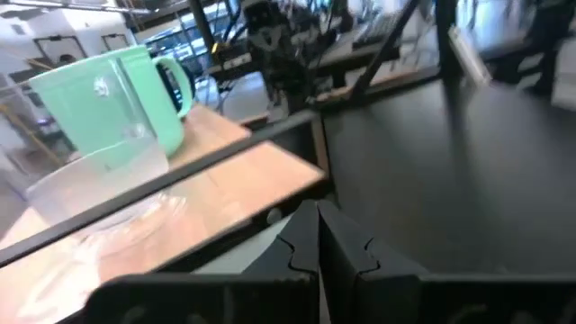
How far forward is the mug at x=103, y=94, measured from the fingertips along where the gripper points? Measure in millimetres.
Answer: Around 73 millimetres
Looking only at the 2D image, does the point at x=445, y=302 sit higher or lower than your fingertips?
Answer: Lower
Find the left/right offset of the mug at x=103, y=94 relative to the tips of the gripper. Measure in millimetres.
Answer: Left 118 millimetres
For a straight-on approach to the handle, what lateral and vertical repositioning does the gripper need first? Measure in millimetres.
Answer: Left 133 millimetres / up 53 millimetres
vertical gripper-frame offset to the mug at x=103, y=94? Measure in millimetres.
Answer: Up 37 millimetres
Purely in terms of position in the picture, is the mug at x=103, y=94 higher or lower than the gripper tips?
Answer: Higher
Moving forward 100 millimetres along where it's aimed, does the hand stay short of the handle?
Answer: Yes
